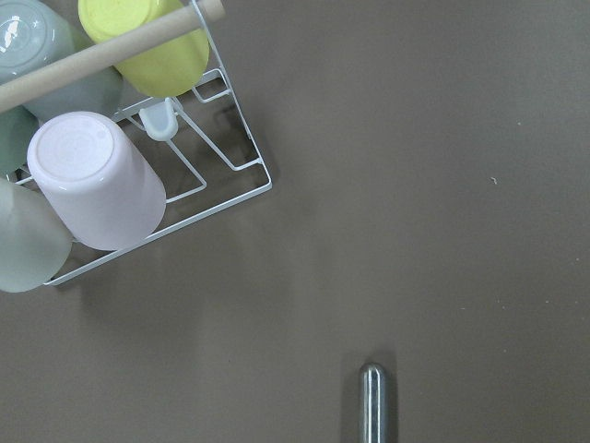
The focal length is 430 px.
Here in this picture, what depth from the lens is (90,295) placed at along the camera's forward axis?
394 mm

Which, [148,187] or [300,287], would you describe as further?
[300,287]

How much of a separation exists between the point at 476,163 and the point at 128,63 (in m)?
0.31

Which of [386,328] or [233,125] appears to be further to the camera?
[233,125]

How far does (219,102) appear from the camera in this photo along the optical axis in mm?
425

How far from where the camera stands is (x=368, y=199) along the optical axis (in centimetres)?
40.3

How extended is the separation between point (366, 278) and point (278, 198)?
11.0 centimetres

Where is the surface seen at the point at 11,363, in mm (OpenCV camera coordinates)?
(-255, 125, 383)

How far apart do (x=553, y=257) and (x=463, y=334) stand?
4.30 inches

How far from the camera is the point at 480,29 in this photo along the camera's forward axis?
0.43 m

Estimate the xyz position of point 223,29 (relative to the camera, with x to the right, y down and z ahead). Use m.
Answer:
(-0.074, -0.202, 0.444)

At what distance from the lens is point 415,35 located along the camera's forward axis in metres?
0.43

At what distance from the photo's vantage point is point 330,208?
0.40m

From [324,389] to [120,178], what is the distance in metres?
0.24

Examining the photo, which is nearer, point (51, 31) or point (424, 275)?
point (51, 31)

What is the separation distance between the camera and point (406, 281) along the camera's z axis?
38.7cm

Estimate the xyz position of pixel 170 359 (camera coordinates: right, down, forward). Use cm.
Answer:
(-11.1, 12.0, 38.0)

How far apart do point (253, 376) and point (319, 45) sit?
1.069 feet

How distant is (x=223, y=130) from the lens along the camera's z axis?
1.378ft

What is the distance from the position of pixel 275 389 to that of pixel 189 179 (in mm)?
208

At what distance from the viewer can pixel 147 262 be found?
1.307 ft
